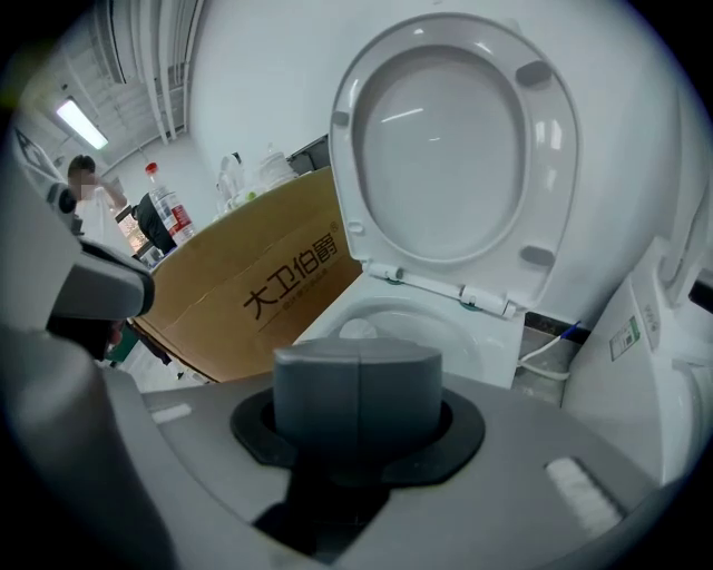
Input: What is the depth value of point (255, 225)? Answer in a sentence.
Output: From the viewpoint of this photo, point (255, 225) is 14.1 inches away.
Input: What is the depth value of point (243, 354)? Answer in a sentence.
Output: From the viewpoint of this photo, point (243, 354) is 15.6 inches away.
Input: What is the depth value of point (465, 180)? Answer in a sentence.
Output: From the viewpoint of this photo, point (465, 180) is 6.8 inches away.
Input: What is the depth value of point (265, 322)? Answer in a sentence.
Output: From the viewpoint of this photo, point (265, 322) is 17.1 inches away.
